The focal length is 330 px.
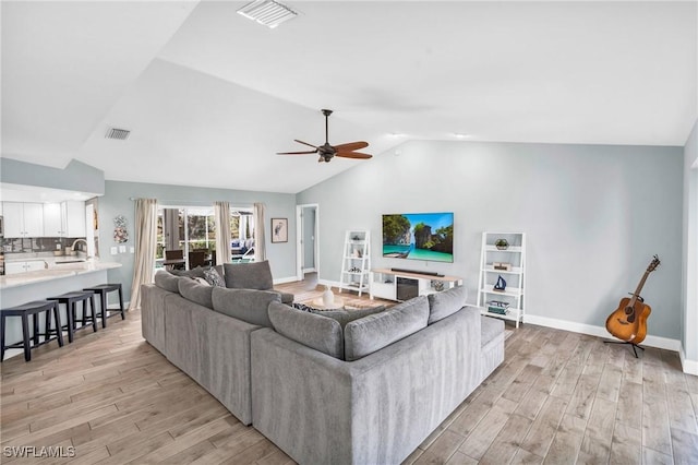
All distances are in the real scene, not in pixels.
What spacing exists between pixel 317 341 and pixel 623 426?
2.60m

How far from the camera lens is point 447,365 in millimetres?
2637

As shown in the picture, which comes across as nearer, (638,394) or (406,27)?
(406,27)

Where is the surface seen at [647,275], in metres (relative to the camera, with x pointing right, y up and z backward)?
(3.67, -0.53, -4.08)

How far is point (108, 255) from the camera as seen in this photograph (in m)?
6.09

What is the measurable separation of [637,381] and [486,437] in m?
2.08

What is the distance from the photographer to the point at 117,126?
4336 mm

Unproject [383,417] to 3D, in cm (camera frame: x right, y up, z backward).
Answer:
(21, -112, -200)

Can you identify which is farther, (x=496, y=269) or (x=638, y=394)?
(x=496, y=269)

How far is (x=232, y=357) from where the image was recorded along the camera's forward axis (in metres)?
2.74

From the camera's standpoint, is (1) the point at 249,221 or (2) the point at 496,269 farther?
(1) the point at 249,221

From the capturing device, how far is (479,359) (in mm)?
3158

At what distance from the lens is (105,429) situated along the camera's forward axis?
2.62 m

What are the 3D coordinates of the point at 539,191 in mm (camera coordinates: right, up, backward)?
(2967, 638, -5164)

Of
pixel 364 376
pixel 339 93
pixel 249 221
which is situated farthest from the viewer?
pixel 249 221

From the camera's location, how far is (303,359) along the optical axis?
6.92ft

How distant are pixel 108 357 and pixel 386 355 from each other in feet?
12.3

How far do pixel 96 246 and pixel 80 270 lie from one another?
1437 millimetres

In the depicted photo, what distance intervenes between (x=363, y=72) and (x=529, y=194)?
375 centimetres

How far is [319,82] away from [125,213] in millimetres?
5088

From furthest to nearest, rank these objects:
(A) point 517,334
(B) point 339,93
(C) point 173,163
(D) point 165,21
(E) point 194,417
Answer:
(C) point 173,163 → (A) point 517,334 → (B) point 339,93 → (E) point 194,417 → (D) point 165,21

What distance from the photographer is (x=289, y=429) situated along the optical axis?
2.23m

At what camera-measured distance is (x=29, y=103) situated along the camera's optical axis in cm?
229
